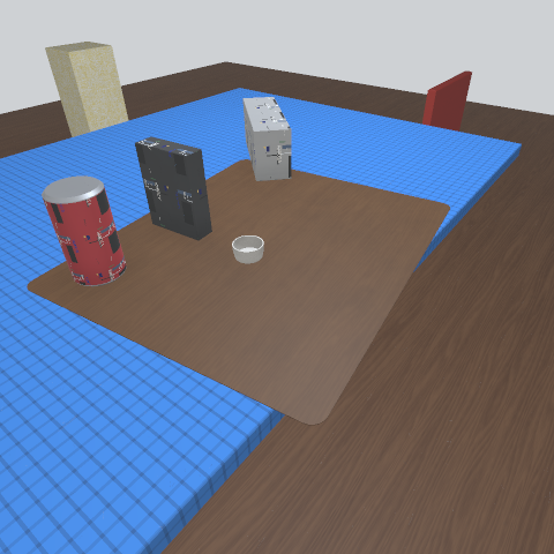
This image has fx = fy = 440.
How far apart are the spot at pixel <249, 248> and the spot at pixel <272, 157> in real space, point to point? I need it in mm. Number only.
239

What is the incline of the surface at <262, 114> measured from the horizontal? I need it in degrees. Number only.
0

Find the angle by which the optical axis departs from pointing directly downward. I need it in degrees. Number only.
53

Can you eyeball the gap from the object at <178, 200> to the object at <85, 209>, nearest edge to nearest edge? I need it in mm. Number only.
93

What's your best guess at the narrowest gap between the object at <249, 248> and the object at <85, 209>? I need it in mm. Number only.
140

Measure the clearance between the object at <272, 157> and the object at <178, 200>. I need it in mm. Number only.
180

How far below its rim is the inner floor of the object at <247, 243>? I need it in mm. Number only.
18

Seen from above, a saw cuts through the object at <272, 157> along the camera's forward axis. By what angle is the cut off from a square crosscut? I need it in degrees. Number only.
82

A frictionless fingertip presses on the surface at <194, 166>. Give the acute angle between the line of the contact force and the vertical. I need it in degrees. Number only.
90

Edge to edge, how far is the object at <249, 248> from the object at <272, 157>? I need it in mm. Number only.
222

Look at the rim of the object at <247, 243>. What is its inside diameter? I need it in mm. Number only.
40

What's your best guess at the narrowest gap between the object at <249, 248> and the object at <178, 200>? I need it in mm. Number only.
63

